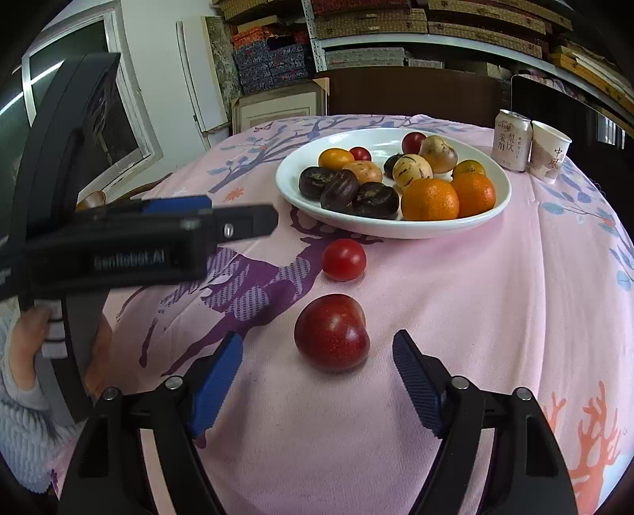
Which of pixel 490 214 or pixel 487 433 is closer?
pixel 487 433

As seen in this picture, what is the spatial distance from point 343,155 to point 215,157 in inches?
13.12

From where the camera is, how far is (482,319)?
13.0 centimetres

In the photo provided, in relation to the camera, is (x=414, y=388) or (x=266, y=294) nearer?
(x=414, y=388)

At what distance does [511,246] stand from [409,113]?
3.358ft

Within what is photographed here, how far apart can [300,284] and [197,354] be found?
0.092 meters

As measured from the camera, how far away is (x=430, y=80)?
731 mm

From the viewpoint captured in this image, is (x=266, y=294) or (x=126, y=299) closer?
(x=266, y=294)

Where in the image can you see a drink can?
[511, 141]

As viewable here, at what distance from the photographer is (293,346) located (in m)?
0.145

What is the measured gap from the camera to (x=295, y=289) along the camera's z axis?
17.6cm

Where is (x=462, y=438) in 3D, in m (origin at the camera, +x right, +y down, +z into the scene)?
(0.038, 0.045, 0.045)

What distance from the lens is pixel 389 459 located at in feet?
0.290

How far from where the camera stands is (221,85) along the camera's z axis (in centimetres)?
111.7

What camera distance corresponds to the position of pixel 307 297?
0.169 metres

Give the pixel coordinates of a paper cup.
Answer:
(549, 157)

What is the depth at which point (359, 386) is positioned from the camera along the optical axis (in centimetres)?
12.1

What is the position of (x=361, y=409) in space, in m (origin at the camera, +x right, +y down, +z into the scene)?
(0.022, 0.072, 0.111)

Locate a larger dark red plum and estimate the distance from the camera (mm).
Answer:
(332, 332), 113 mm

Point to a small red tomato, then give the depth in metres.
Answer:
(344,260), 0.159 metres

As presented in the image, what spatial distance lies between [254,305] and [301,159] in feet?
0.662
